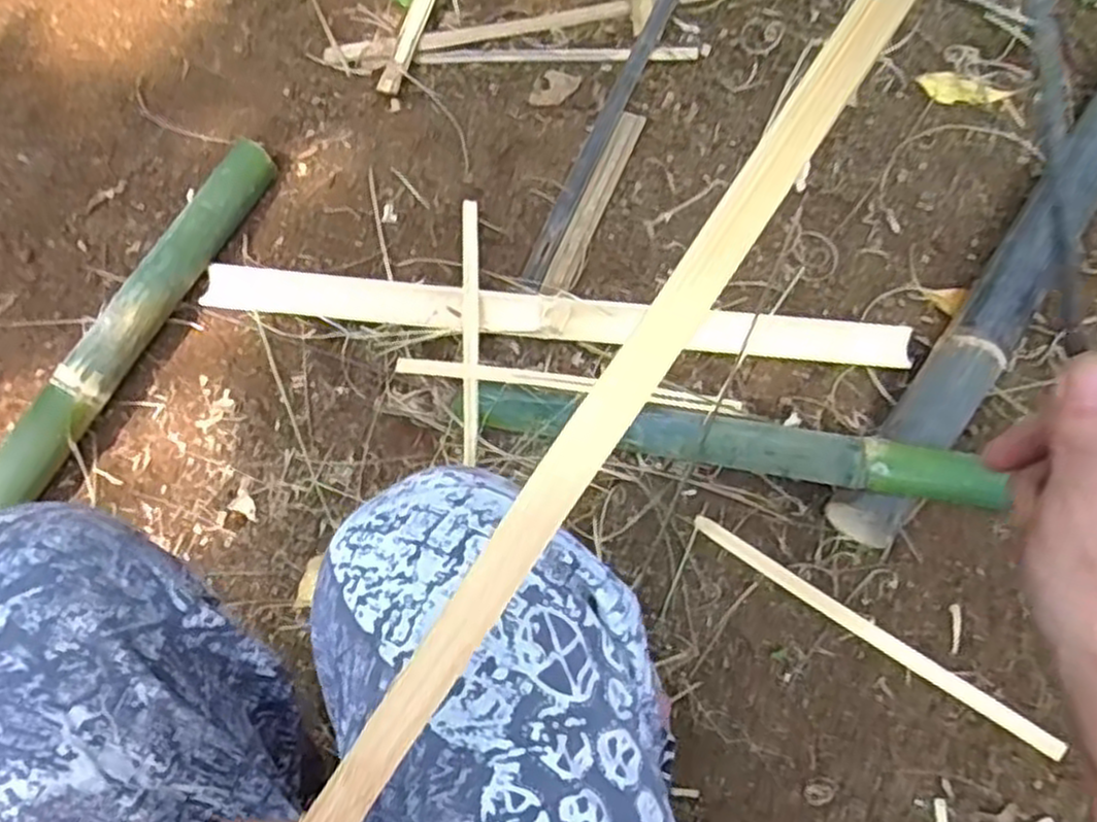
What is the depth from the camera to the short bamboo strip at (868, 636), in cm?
72.7
